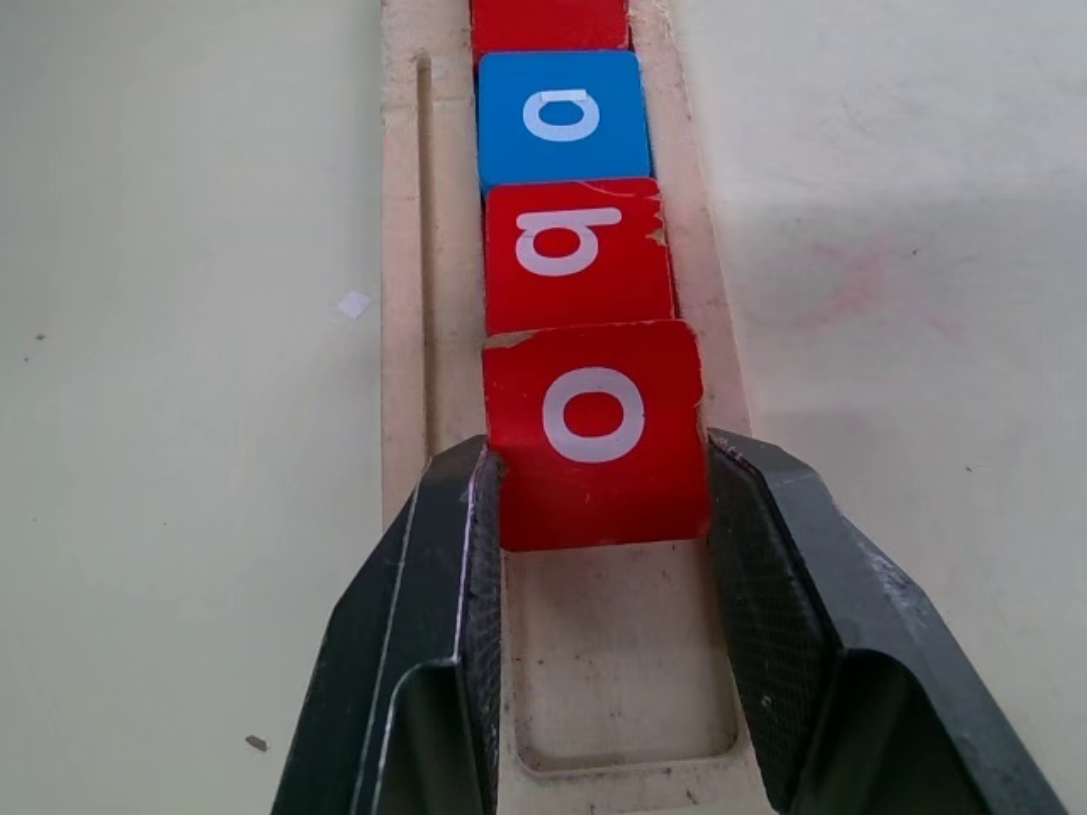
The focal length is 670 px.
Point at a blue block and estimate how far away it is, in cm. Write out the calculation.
Position in the image: (561, 111)
Edge pixels: (480, 123), (644, 107)
Span in the image = √((644 - 480)² + (123 - 107)²) = 165 px
Actual span ≈ 3.0 cm
Depth = focal length · actual span / span in the image = 670 · 3.0 / 165 = 12.2 cm
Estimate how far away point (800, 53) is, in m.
0.136
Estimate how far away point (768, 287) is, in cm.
11.8
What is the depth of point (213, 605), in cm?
10.3
